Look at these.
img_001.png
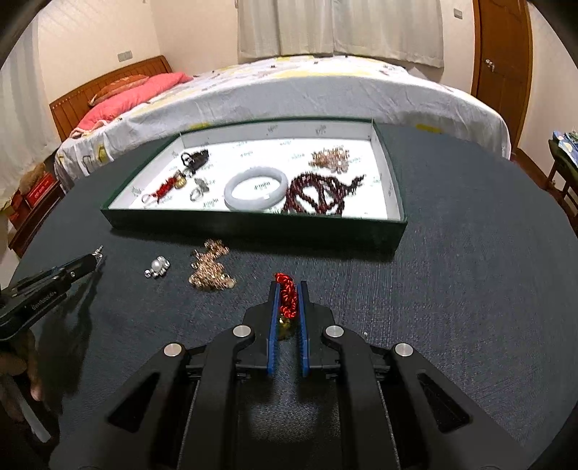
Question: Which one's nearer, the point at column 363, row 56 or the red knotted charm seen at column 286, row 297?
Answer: red knotted charm seen at column 286, row 297

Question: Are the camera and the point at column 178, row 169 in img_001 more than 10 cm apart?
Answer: yep

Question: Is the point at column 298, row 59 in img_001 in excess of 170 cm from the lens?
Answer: nope

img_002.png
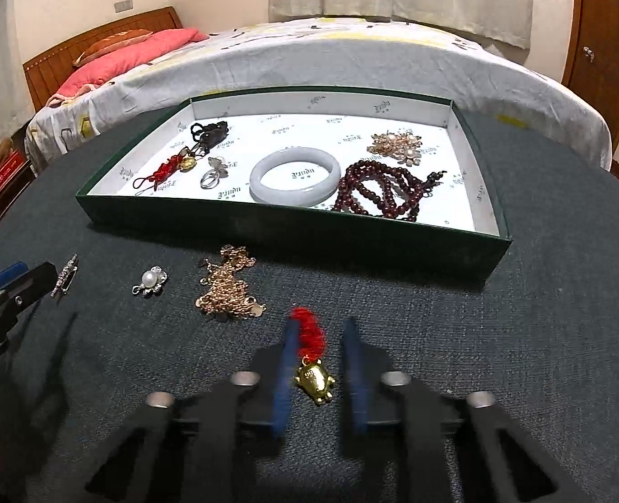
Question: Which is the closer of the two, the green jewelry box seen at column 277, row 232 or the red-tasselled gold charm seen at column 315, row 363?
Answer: red-tasselled gold charm

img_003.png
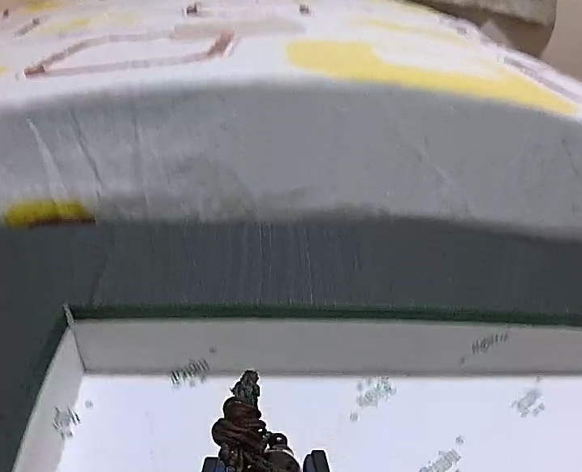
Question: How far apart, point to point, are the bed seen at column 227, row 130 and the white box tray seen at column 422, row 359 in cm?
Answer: 22.9

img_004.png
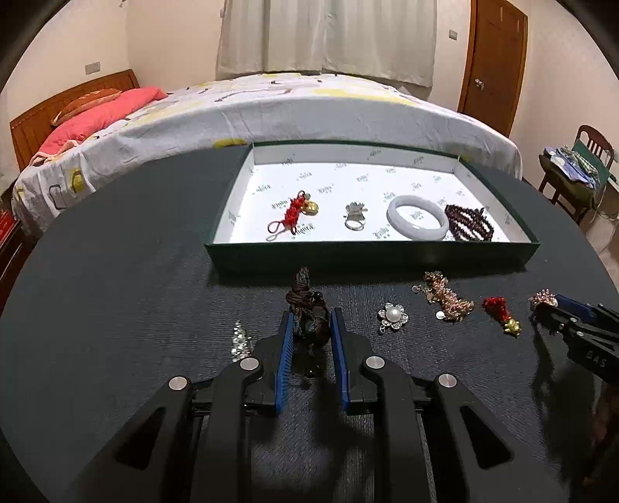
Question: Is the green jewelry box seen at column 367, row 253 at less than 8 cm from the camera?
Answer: nope

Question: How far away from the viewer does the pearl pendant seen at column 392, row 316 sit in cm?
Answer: 15.3

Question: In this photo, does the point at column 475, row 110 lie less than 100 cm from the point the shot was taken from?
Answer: nope

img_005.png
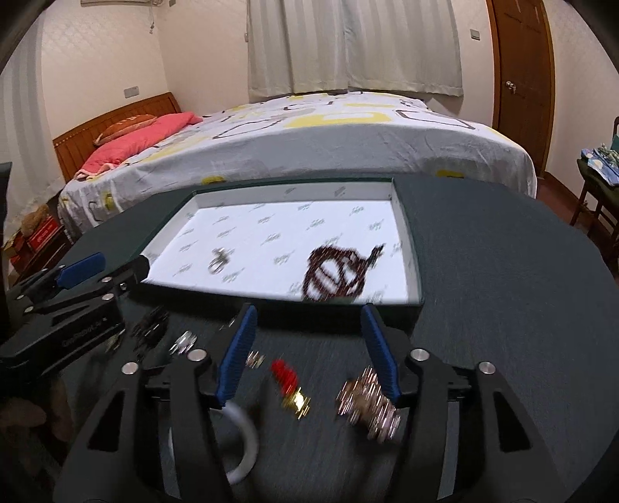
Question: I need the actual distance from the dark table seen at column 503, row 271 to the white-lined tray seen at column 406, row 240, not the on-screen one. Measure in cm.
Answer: 12.8

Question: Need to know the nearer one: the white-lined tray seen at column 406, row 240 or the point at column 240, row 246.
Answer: white-lined tray seen at column 406, row 240

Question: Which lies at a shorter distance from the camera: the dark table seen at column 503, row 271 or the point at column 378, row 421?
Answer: point at column 378, row 421

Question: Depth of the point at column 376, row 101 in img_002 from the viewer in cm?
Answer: 26.7

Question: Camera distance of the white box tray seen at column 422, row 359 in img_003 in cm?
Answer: 20.2

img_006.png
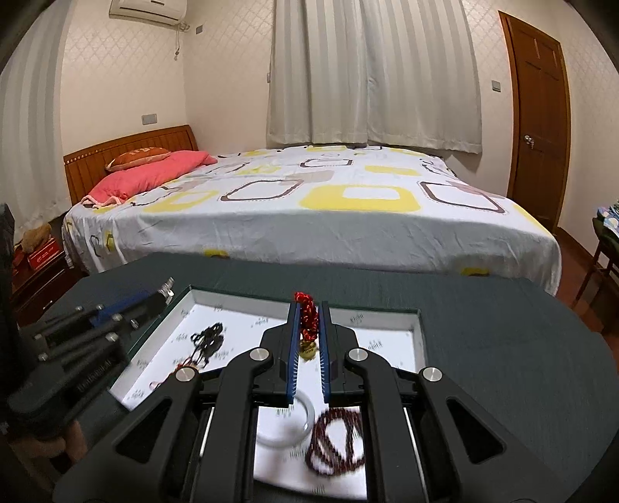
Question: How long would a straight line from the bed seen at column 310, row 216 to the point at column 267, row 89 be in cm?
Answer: 172.9

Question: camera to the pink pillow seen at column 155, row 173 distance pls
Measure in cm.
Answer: 110.6

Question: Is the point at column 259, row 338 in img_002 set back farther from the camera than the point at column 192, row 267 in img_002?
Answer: nope

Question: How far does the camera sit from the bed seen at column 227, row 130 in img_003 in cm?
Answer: 36.1

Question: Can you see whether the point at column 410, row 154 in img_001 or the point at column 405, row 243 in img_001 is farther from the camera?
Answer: point at column 410, row 154 in img_001

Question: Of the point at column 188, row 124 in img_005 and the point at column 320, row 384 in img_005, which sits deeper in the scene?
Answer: point at column 188, row 124 in img_005

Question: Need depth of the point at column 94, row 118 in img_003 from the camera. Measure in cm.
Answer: 35.6

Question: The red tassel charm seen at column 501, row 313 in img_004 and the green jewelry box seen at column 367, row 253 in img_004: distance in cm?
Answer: 13.1

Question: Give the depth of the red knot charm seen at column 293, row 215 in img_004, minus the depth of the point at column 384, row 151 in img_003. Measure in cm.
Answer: -15.0

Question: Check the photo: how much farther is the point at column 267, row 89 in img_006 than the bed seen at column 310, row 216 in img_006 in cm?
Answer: 115.3

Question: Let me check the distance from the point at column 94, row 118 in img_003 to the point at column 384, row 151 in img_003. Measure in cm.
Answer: 21.9

